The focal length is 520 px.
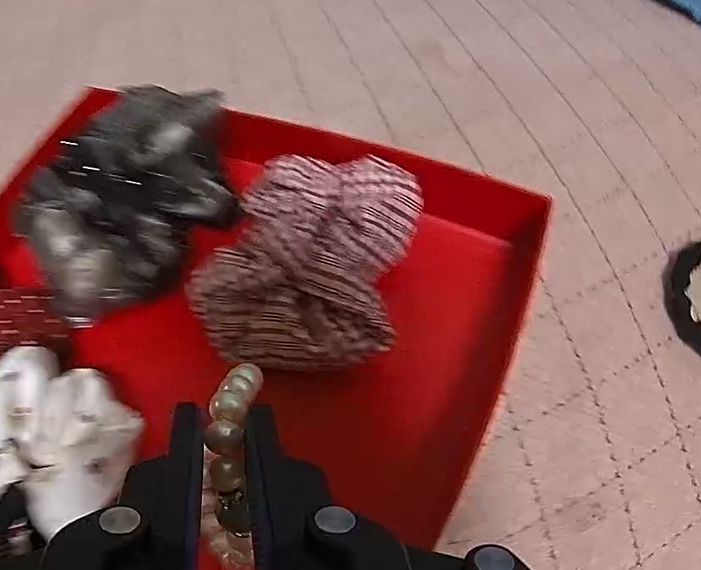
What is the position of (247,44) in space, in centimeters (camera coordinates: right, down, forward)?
(-5.8, -15.2, 29.8)

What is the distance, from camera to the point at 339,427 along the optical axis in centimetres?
18.0

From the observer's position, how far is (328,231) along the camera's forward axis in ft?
0.616

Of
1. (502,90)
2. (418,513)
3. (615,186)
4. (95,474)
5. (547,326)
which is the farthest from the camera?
(502,90)

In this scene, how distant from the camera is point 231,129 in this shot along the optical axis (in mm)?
223

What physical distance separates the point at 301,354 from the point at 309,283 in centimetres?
2.4

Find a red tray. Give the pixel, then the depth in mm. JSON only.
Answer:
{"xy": [479, 342], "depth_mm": 191}

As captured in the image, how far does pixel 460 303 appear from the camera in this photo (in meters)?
0.200

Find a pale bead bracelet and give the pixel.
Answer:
[229, 461]

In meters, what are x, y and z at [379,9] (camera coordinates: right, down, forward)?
(0.028, -0.176, 0.304)

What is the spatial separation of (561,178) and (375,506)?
16.5cm

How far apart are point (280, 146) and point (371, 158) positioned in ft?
0.158

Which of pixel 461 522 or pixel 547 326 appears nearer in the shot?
pixel 461 522

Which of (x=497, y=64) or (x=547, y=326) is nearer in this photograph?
(x=547, y=326)

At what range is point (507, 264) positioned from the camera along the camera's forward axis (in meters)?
0.205

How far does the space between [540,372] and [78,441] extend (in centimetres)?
16.6

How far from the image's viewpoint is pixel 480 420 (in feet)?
0.512

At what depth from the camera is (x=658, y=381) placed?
0.180 meters

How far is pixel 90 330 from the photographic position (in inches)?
7.91
